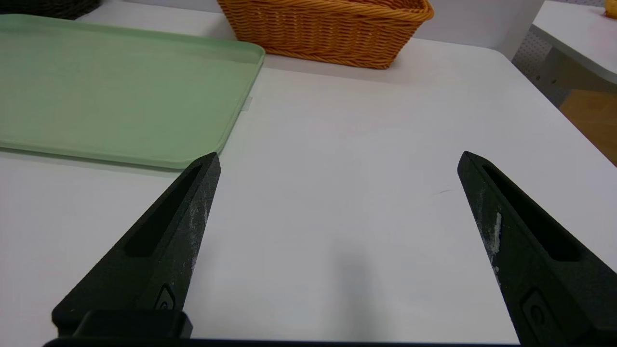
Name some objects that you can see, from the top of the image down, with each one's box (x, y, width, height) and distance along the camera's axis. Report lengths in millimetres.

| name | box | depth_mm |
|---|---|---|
| brown wicker basket | [218, 0, 216, 69] | 398 |
| green plastic tray | [0, 14, 265, 155] | 331 |

